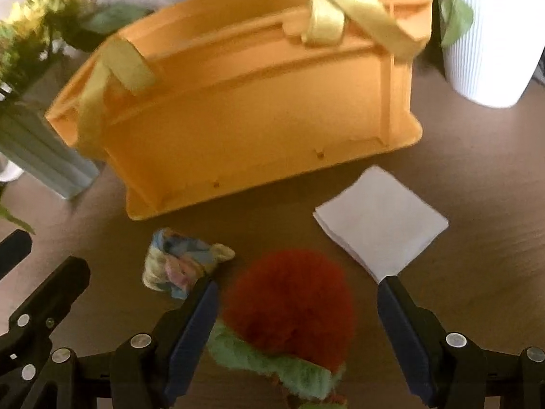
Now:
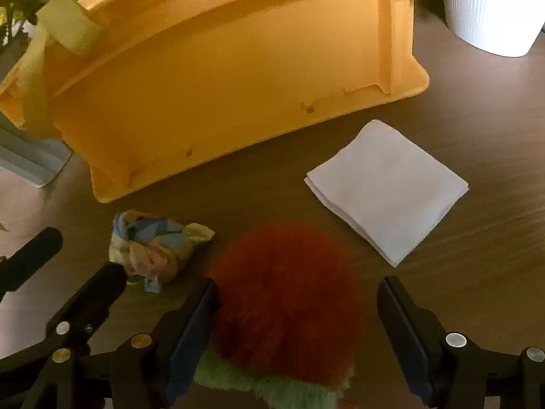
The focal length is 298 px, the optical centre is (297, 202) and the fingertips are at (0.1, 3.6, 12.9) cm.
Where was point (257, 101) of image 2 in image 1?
[277, 146]
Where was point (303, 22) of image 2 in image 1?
[319, 84]
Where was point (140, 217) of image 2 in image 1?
[174, 235]
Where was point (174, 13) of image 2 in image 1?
[218, 72]
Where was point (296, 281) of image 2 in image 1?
[306, 287]
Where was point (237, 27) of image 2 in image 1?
[266, 85]
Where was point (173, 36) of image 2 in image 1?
[214, 89]
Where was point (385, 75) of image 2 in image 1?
[385, 129]
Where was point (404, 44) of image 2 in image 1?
[401, 102]
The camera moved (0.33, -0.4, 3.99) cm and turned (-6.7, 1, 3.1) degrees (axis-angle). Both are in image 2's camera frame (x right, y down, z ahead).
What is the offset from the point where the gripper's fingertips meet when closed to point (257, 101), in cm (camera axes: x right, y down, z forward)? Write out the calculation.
Same point in image 1: (277, 146)
Lens distortion: too large to triangulate
Depth ≈ 19.1 cm
Right of the camera ≈ -2.7 cm
Down from the camera ≈ -6.7 cm
From the fingertips = (right, down, depth) - fingertips = (-2.7, -6.7, 19.1) - (0.1, 3.6, 12.9) = (-2.8, -10.3, 6.2) cm
Would closing now pinch that exact spot? no
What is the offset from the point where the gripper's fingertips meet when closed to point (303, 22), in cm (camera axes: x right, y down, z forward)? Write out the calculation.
Same point in image 1: (319, 84)
Lens distortion: too large to triangulate
Depth ≈ 14.7 cm
Right of the camera ≈ 0.3 cm
Down from the camera ≈ -10.2 cm
From the fingertips = (right, down, depth) - fingertips = (0.3, -10.2, 14.7) - (0.1, 3.6, 12.9) = (0.2, -13.8, 1.8) cm
Would closing now pinch that exact spot? no
